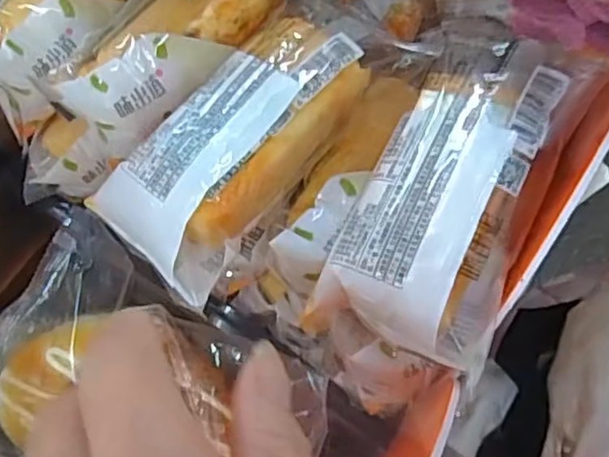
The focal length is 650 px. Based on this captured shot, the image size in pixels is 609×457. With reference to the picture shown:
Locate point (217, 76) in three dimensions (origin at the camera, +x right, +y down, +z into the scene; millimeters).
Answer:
(-35, -60, 252)

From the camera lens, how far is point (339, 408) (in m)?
0.322

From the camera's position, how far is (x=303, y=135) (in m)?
0.258

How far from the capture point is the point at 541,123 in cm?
23.8

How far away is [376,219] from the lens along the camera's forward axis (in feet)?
0.789

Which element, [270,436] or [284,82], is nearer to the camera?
[270,436]

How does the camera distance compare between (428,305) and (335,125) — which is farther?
(335,125)

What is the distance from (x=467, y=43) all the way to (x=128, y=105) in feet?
0.444

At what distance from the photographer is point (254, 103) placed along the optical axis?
0.243 m

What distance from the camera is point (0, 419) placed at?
1.071 feet

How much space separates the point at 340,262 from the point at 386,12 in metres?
0.142

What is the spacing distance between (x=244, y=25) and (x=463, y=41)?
89 millimetres

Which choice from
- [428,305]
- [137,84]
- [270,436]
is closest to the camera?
[270,436]

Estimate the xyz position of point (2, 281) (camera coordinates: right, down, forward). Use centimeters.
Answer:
(-18.2, 3.2, 38.2)

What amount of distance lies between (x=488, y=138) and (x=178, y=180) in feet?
0.369

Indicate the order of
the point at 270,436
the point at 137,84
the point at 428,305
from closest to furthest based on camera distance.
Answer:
1. the point at 270,436
2. the point at 428,305
3. the point at 137,84

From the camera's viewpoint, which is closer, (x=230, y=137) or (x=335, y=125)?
(x=230, y=137)

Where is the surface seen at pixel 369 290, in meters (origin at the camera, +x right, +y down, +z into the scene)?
(0.022, 0.021, 0.236)

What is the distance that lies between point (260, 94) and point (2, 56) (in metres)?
0.101

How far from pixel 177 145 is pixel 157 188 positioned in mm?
18

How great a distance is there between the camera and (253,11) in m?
0.271

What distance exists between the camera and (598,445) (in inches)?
10.43

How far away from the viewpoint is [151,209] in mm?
245
